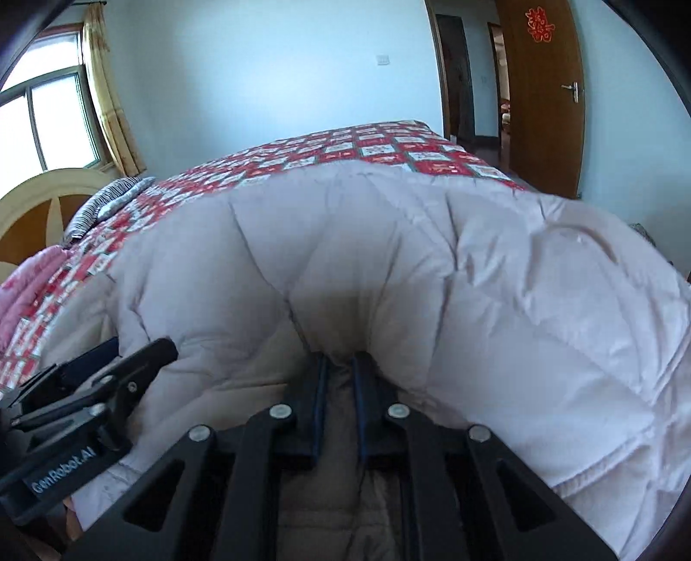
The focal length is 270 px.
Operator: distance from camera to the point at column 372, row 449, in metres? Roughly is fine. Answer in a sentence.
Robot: Relative to the camera, the point at column 372, row 449 sits at a depth of 0.06 metres.
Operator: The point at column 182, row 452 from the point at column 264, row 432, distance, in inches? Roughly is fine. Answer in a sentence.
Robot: From the point at column 182, row 452 to the point at column 264, row 432 it is 1 inch.
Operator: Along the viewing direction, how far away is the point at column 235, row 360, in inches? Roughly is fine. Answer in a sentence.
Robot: The estimated depth of the point at column 235, row 360 from the camera is 4 inches.
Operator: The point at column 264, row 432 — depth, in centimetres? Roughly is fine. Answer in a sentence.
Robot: From the viewpoint of this photo, the point at column 264, row 432 is 6 centimetres away.
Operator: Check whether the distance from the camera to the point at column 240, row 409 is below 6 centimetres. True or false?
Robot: false
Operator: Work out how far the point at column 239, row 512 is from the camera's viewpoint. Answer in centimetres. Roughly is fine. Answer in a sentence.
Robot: From the lens, the point at column 239, row 512 is about 4 centimetres away.
